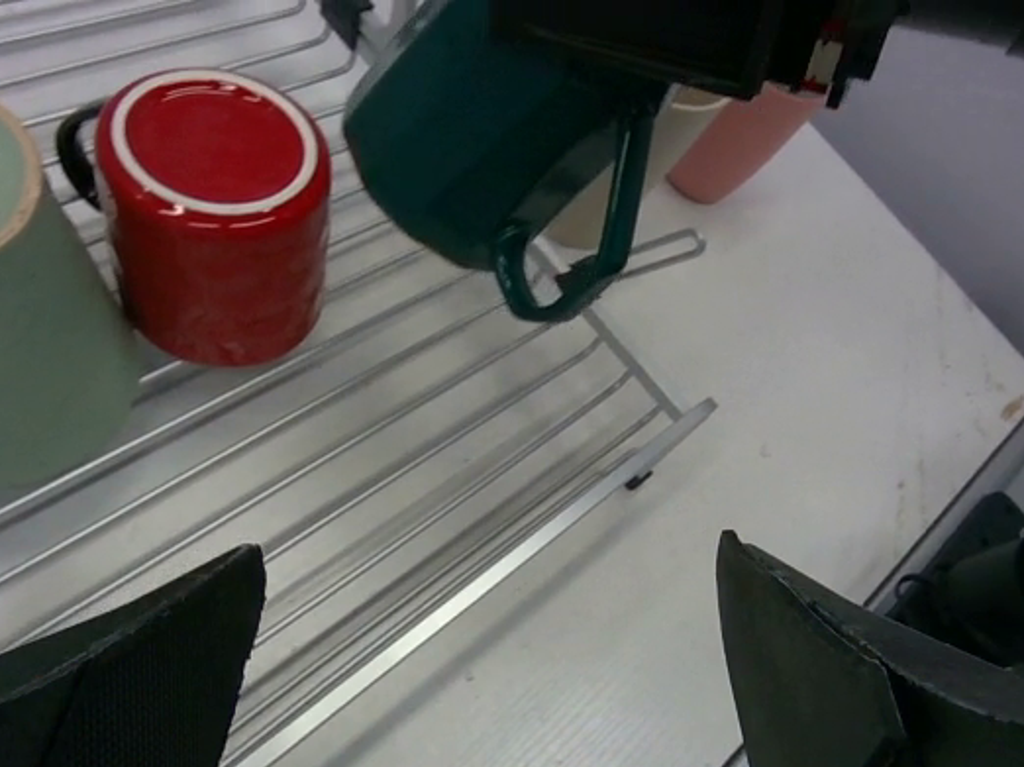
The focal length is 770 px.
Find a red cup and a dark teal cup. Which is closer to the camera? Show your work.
Red cup: at (210, 191), depth ≈ 26.5 cm
Dark teal cup: at (475, 132), depth ≈ 23.1 cm
Comparison: 23.1 < 26.5
Answer: dark teal cup
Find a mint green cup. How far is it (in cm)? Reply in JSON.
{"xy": [14, 363], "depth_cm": 24.3}
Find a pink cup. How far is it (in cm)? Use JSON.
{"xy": [746, 136], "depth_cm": 48.7}
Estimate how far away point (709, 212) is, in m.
0.546
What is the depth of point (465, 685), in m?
0.360
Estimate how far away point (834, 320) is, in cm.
54.8
